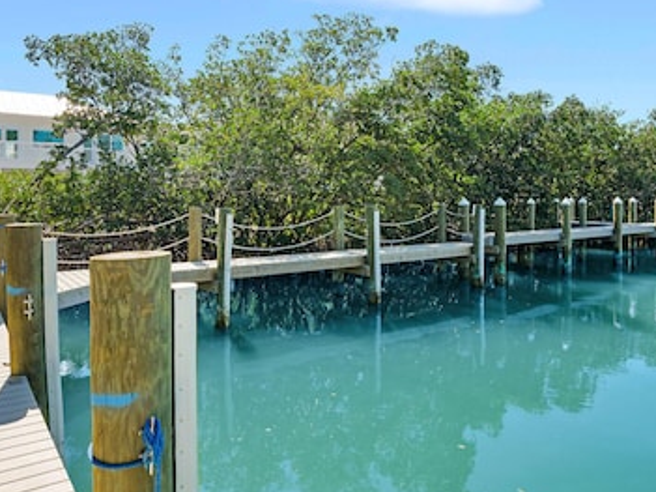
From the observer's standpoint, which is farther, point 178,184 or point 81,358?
point 178,184

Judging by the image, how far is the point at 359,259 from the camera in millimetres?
13999

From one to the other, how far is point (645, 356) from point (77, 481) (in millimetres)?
8441

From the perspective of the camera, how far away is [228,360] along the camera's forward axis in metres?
10.8

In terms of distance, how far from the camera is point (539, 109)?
20697 mm

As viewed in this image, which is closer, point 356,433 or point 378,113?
point 356,433

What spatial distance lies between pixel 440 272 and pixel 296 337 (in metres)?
7.62

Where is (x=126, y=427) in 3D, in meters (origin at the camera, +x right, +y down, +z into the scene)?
(-0.77, 0.69, 2.77)

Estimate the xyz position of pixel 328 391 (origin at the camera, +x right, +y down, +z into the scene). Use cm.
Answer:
(2, 190, 933)

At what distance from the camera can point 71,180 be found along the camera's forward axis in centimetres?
1559

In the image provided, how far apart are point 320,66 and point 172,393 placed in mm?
15481

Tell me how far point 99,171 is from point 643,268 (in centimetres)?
1635

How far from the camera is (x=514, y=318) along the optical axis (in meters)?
13.7

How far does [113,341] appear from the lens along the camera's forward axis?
2747mm

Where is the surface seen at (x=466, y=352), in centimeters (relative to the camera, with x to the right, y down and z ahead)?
(223, 170, 1120)

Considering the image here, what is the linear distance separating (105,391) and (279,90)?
14.0 meters

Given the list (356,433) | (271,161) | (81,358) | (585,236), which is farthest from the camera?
(585,236)

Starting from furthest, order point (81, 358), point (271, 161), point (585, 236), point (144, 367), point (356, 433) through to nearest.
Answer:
point (585, 236), point (271, 161), point (81, 358), point (356, 433), point (144, 367)

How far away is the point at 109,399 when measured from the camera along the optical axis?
9.09 feet

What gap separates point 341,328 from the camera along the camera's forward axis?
42.4ft

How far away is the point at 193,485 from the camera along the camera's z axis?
3.11 m

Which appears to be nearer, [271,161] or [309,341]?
[309,341]

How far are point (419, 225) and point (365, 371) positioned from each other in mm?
8845
